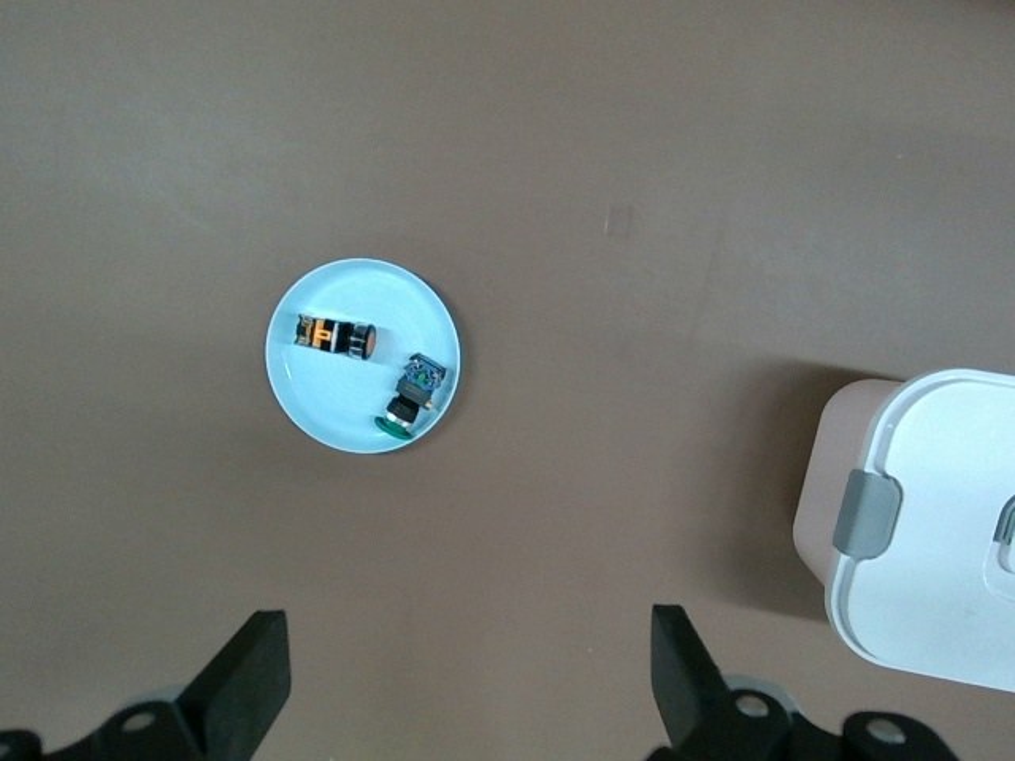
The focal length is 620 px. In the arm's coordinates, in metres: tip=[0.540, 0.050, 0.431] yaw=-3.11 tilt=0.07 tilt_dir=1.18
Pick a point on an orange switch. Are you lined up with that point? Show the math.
Orange switch: pixel (335, 335)
Going straight down, the gripper lands at: (514, 383)
Error right in the image ≈ -0.162 m
Error up in the image ≈ 0.053 m
Image right, in the arm's axes = (cos(yaw), sin(yaw)) = (cos(-3.11), sin(-3.11)) = (-1.000, -0.032)
Image up, in the arm's axes = (-sin(yaw), cos(yaw)) = (0.032, -1.000)
Move = error right × image right + error up × image up = -0.162 × (-1.000, -0.032) + 0.053 × (0.032, -1.000) = (0.164, -0.048) m
Goal = tip + move = (0.540, 0.050) + (0.164, -0.048) = (0.704, 0.002) m
Distance to move = √(0.164² + (-0.048)²) = 0.171 m
Lined up (within 0.02 m)? 0.171 ≥ 0.02, so no
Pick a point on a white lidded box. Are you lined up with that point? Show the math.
White lidded box: pixel (936, 523)
Going straight down, the gripper lands at: (514, 383)
Error right in the image ≈ 0.313 m
Error up in the image ≈ -0.088 m
Image right, in the arm's axes = (cos(yaw), sin(yaw)) = (cos(-3.11), sin(-3.11)) = (-1.000, -0.032)
Image up, in the arm's axes = (-sin(yaw), cos(yaw)) = (0.032, -1.000)
Move = error right × image right + error up × image up = 0.313 × (-1.000, -0.032) + (-0.088) × (0.032, -1.000) = (-0.316, 0.078) m
Goal = tip + move = (0.540, 0.050) + (-0.316, 0.078) = (0.224, 0.128) m
Distance to move = √((-0.316)² + 0.078²) = 0.325 m
Lined up (within 0.02 m)? 0.325 ≥ 0.02, so no
